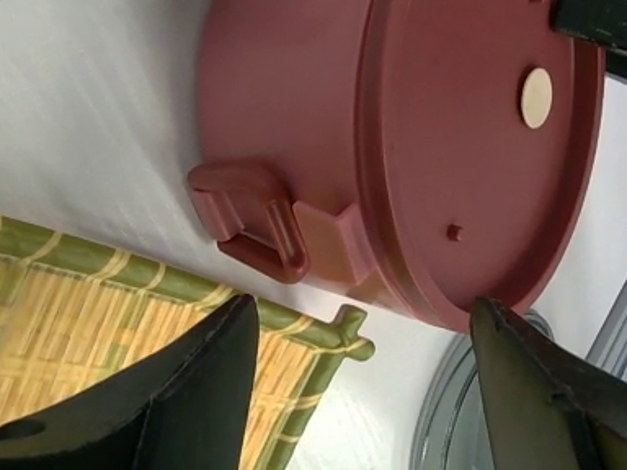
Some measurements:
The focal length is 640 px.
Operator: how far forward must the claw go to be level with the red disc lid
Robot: 0.08m
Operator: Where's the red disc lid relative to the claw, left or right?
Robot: Right
